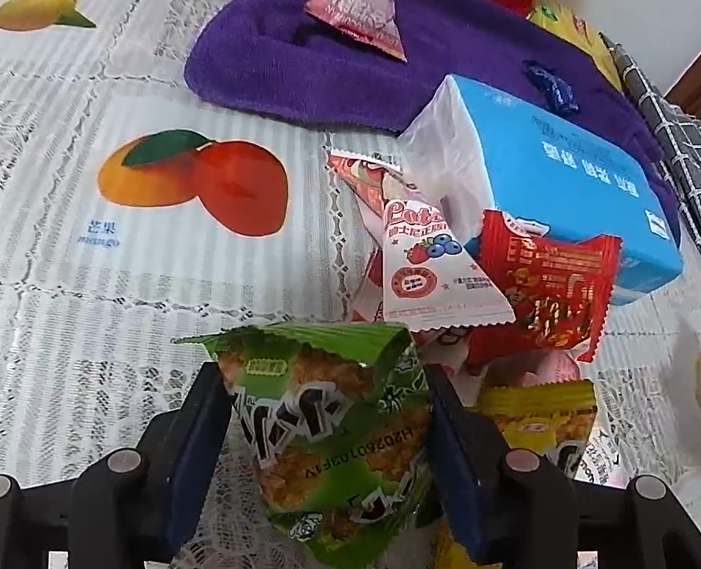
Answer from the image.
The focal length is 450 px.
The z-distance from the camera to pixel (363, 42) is 27.4 centimetres.
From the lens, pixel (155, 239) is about 16.0 centimetres away.
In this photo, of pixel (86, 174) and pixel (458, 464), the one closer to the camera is pixel (458, 464).
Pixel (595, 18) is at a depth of 48.6 centimetres.
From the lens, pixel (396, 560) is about 13.4 centimetres away.
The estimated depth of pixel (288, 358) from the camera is 9.9 centimetres.
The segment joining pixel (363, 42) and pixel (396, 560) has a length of 29.2 centimetres.
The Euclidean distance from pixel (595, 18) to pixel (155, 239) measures 64.0 centimetres.
